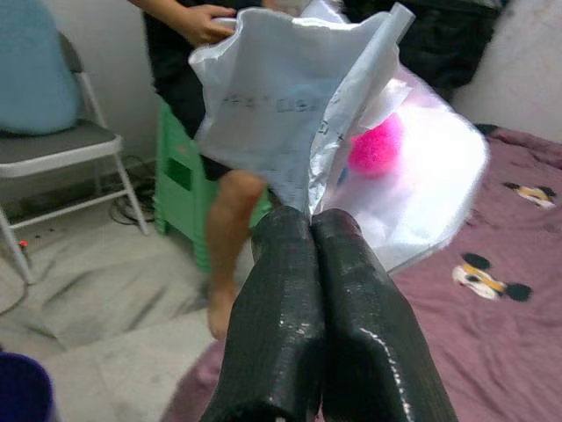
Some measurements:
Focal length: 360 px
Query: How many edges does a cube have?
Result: Twelve edges.
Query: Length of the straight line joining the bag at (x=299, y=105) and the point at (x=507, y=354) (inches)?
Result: 21.6in
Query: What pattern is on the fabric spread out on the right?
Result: It has cartoon mouse faces with round dark ears.
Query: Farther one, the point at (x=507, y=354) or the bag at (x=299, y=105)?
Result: the point at (x=507, y=354)
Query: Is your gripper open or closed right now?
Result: It looks closed.
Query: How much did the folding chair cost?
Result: I can't tell the chair's price from a photo.
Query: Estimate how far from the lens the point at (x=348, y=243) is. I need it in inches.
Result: 3.0in
